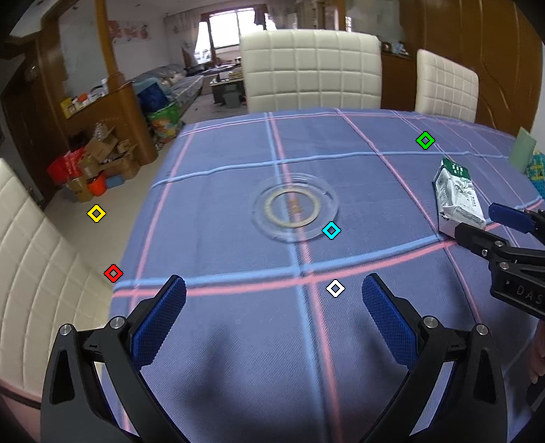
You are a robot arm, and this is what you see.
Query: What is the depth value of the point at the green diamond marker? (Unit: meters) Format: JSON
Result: {"answer_m": 0.317}
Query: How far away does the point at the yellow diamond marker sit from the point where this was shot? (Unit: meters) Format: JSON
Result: {"answer_m": 1.465}
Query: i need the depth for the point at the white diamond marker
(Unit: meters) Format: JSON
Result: {"answer_m": 0.157}
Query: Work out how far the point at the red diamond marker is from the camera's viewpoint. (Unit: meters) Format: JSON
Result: {"answer_m": 1.052}
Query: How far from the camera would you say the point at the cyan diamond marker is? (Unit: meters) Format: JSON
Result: {"answer_m": 0.195}
